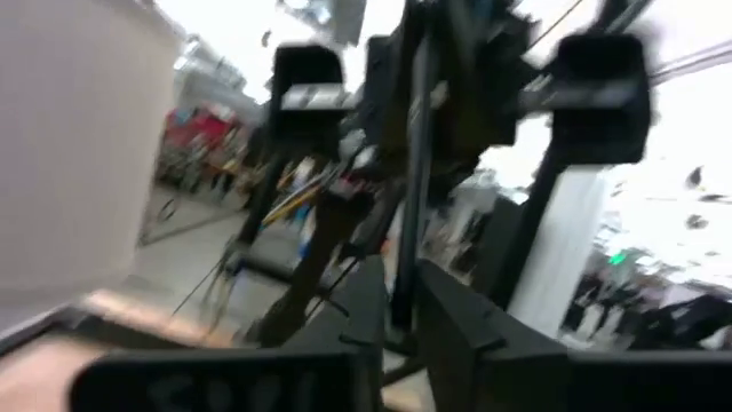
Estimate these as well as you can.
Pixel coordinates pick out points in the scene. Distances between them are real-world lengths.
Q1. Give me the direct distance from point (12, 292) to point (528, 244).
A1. 26.9in

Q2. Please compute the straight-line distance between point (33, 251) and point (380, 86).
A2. 9.0in

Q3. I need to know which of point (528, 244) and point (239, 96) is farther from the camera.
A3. point (239, 96)

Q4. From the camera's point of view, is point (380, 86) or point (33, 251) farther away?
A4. point (33, 251)

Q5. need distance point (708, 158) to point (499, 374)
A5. 175.4in

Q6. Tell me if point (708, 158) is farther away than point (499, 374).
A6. yes

